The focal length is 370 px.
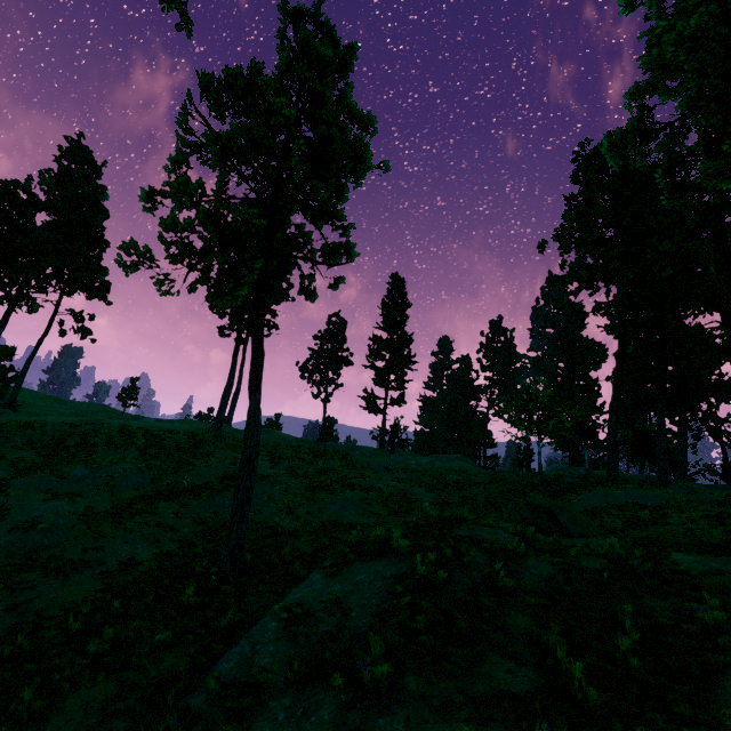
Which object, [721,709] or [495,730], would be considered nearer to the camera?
[495,730]

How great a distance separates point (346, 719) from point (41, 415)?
142 ft

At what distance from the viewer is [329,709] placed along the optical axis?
489 cm

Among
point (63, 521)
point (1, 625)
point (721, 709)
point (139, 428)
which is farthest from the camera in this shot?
point (139, 428)

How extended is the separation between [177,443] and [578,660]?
1123 inches

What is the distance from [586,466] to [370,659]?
2995 centimetres

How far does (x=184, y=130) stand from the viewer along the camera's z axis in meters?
12.6

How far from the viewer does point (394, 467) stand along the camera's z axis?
37.6 m

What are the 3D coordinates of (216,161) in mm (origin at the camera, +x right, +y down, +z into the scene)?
(-5034, -6885, 12344)

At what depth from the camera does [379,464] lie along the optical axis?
38938mm

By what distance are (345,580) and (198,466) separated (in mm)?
19457

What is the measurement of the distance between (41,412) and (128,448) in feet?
54.5

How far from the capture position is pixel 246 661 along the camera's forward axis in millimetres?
6469

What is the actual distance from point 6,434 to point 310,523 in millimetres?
23737

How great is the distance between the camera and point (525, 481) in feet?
99.8

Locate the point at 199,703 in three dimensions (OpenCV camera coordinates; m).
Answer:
(-2.69, 5.47, 5.93)

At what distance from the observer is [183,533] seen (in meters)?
16.4

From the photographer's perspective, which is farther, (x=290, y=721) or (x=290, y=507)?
(x=290, y=507)

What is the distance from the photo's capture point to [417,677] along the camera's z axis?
5.12m

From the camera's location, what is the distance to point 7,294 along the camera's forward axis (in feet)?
129

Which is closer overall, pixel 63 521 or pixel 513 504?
pixel 63 521

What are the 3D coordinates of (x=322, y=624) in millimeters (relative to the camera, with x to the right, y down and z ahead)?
(-815, 4922, 6953)

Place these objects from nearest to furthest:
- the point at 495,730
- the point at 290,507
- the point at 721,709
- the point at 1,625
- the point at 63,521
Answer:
the point at 495,730 → the point at 721,709 → the point at 1,625 → the point at 63,521 → the point at 290,507
